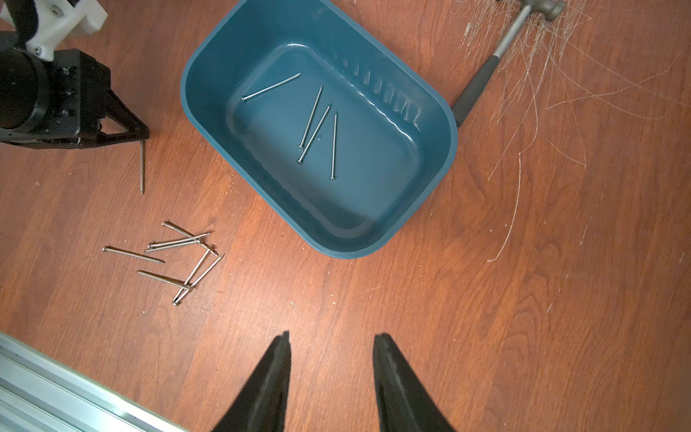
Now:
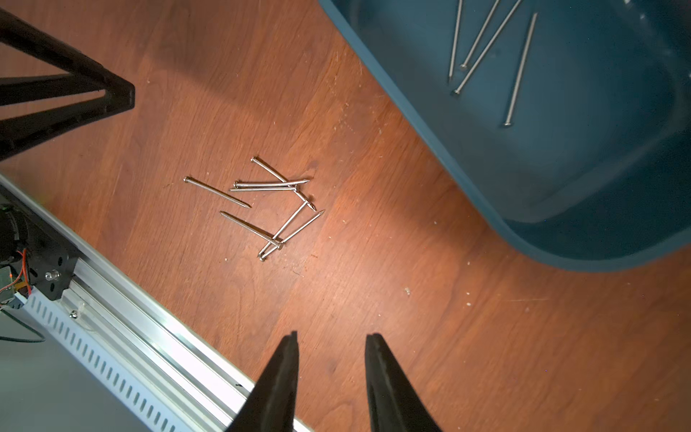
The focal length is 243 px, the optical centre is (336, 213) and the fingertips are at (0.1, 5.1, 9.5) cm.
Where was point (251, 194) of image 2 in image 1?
[164, 251]
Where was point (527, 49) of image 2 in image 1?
[335, 133]
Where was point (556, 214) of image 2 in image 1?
[369, 229]
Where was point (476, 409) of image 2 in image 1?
[354, 385]
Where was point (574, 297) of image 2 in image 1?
[394, 281]
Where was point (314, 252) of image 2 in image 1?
[219, 289]
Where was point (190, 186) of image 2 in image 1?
[109, 254]
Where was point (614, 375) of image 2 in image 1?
[428, 330]
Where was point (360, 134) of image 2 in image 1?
[244, 194]
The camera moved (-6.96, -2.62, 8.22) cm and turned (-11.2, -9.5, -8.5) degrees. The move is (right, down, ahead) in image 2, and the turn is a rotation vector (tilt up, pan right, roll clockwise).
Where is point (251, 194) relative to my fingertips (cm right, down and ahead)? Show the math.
In image 1: (164, 251)
Lens distortion: small
Corrected for the turn = (164, 251) rotated by (11.2, 9.5, 8.5) degrees = (219, 181)
Disparity in x = 219 - 251 = -32 px
Pixels from centre = 219 - 336 = -117 px
Depth = (focal length * move right - pixels from centre * move ahead) / disparity = (243 * (-6.96) - (-117) * 8.22) / (-32) = (-1691.28 - (-961.74)) / (-32) = -729.54 / (-32) = 22.8 cm
Right of the camera = (x - centre x) * depth / focal length = (251 - 336) * 22.8 / 243 = -8.0 cm
Down from the camera = (y - centre y) * depth / focal length = (194 - 213) * 22.8 / 243 = -1.8 cm
From the fingertips = (right, down, depth) - fingertips = (-8.0, -1.8, 22.8) - (0.1, 5.1, 9.5) = (-8.1, -6.9, 13.3) cm
Between the fingers? no
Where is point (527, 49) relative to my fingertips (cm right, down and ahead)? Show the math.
In image 1: (335, 133)
Lens distortion: small
Corrected for the turn = (335, 133) rotated by (11.2, 9.5, 8.5) degrees = (394, 78)
Disparity in x = 394 - 527 = -133 px
Pixels from centre = 394 - 336 = 58 px
Depth = (focal length * move right - pixels from centre * move ahead) / disparity = (243 * (-6.96) - 58 * 8.22) / (-133) = (-1691.28 - 476.76) / (-133) = -2168.04 / (-133) = 16.3 cm
Right of the camera ≈ 12.9 cm
Down from the camera ≈ -10.3 cm
From the fingertips = (right, down, depth) - fingertips = (12.9, -10.3, 16.3) - (0.1, 5.1, 9.5) = (12.8, -15.4, 6.8) cm
Between the fingers? no
